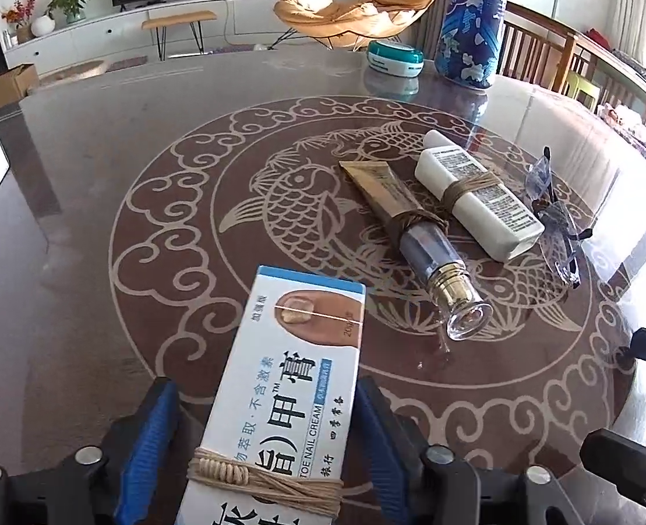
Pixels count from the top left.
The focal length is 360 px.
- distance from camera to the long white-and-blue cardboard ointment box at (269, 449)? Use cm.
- roughly 9 cm
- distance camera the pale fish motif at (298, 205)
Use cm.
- roughly 20 cm
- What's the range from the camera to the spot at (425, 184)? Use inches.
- roughly 9 in
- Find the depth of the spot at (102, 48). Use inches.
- roughly 75 in
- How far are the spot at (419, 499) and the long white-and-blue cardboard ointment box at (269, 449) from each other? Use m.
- roughly 0.04 m
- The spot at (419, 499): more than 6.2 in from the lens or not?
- nope
